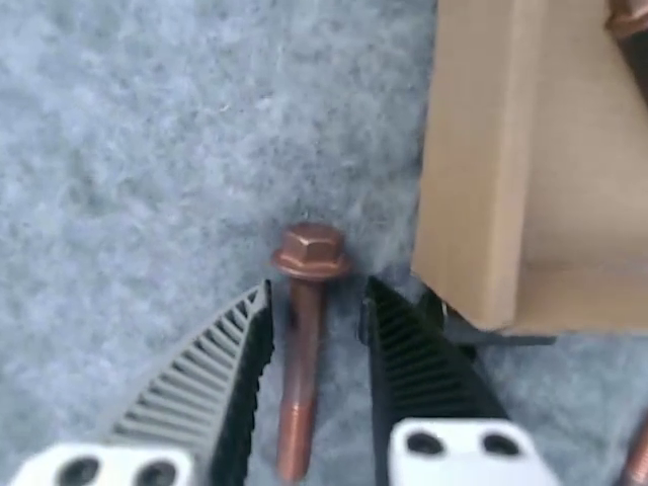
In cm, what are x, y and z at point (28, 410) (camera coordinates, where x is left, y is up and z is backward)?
(8.3, -4.7, -12.9)

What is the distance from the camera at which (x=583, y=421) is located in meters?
0.146

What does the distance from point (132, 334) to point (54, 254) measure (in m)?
0.029

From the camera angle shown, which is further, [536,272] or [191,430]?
[536,272]

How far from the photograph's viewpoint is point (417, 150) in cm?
12.4

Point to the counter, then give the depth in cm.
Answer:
(122, 152), 11.7 cm

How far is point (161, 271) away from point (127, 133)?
0.037m

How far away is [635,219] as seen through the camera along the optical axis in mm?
134

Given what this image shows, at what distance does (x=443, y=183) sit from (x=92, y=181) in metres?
0.089

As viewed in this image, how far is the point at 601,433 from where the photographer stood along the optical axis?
148mm

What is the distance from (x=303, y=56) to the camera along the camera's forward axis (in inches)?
4.56

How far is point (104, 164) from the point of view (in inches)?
4.61

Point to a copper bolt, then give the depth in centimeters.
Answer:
(306, 254), 11.4 centimeters

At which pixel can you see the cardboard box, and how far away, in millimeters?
(505, 152), 86 millimeters

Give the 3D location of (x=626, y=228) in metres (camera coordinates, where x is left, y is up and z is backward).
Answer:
(-0.088, 0.005, -0.134)

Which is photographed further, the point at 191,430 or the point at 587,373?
the point at 587,373

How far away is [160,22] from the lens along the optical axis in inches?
4.37

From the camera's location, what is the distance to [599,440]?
0.487ft

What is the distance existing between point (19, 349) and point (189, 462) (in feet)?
0.277
